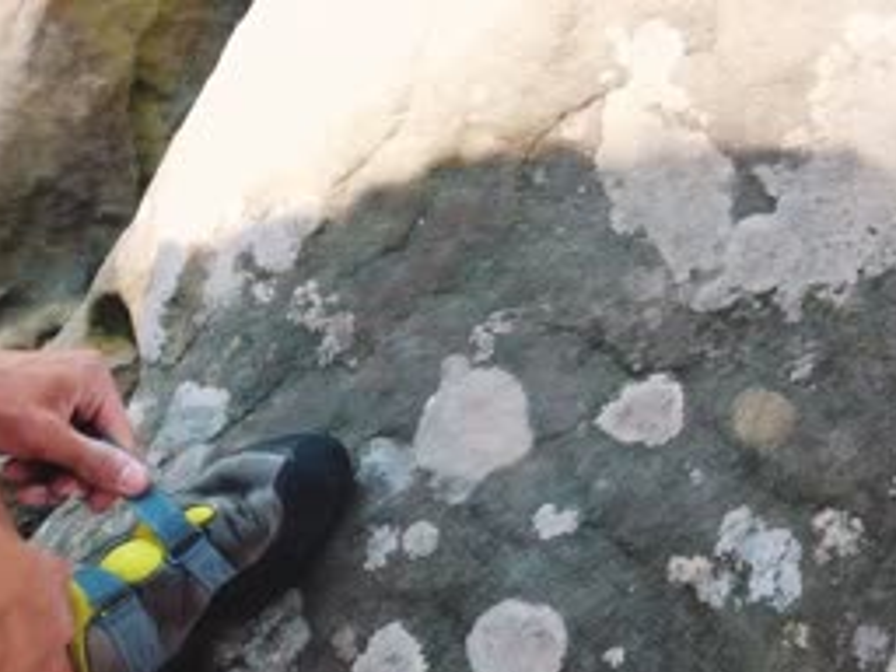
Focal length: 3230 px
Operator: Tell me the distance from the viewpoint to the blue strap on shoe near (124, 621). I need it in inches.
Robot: The depth is 66.9 in.
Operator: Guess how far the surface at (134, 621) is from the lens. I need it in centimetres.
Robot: Approximately 170.5 cm.
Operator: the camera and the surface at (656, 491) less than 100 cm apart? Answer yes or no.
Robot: No
